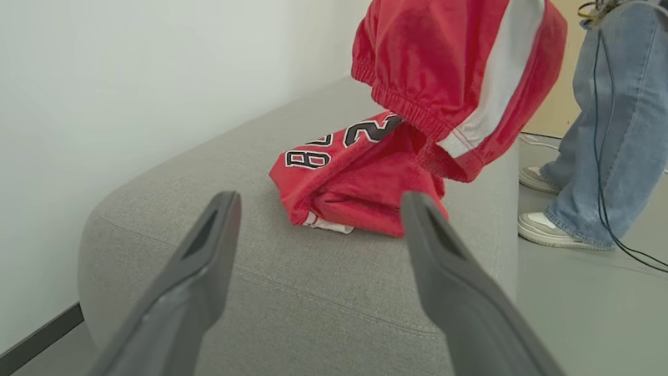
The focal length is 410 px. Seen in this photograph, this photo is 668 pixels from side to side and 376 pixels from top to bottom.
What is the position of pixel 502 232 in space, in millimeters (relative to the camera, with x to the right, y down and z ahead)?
(232, 62, 563)

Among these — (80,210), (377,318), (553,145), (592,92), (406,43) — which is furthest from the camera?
(553,145)

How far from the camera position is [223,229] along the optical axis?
0.094 meters

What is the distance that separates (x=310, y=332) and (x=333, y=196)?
14.8 cm

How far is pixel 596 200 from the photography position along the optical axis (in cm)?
104.6

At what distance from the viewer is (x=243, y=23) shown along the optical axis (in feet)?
3.383

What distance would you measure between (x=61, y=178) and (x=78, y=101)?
141mm

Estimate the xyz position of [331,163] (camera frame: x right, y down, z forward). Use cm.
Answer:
(-0.3, -2.8, 46.8)

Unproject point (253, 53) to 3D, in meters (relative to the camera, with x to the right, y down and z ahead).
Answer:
(-0.220, -0.369, 1.104)

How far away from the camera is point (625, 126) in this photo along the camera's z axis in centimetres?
88.6

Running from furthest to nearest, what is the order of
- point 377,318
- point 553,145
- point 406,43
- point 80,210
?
point 553,145
point 80,210
point 377,318
point 406,43

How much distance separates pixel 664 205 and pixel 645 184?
0.571 meters

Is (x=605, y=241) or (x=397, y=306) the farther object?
(x=605, y=241)

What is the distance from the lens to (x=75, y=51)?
66.6 centimetres

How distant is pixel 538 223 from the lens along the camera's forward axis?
1128 mm

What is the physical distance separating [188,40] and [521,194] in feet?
3.615

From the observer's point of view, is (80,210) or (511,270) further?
(80,210)

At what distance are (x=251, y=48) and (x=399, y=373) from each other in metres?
0.926

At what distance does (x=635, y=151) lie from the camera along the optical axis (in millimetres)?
930

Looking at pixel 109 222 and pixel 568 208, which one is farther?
pixel 568 208

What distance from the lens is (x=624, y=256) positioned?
3.633ft

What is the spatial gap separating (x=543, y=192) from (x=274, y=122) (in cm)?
99.2

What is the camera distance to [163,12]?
0.801 meters
